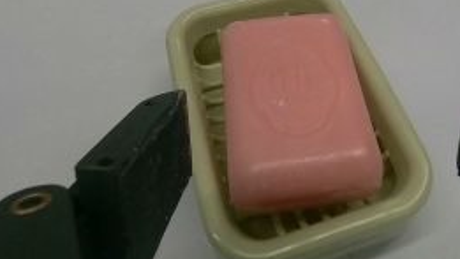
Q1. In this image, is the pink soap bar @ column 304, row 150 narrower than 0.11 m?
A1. yes

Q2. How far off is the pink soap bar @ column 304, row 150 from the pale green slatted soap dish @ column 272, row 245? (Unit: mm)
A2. About 32 mm, straight-line.

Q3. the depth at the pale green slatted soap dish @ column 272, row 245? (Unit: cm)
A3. It's about 12.2 cm away.

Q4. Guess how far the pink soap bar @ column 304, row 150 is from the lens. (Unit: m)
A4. Approximately 0.129 m.

